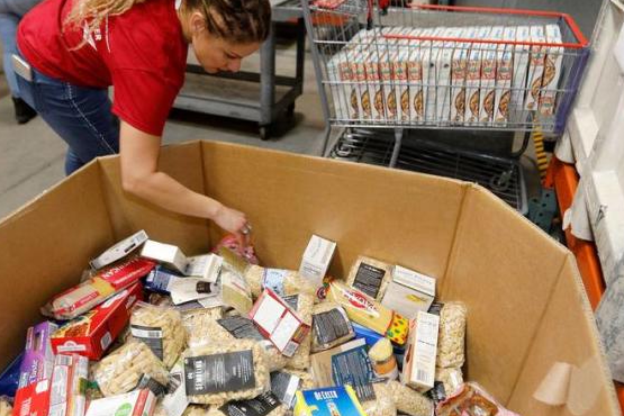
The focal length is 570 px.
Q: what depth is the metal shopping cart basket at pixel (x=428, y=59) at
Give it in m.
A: Approximately 1.54 m.
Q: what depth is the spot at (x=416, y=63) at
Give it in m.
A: Approximately 1.55 m.
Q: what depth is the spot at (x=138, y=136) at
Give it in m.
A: Approximately 1.15 m.
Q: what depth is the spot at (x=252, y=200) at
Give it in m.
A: Approximately 1.38 m.
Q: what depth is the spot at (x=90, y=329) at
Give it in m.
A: Approximately 1.14 m.
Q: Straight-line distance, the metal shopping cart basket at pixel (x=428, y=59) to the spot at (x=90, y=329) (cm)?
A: Approximately 108 cm.
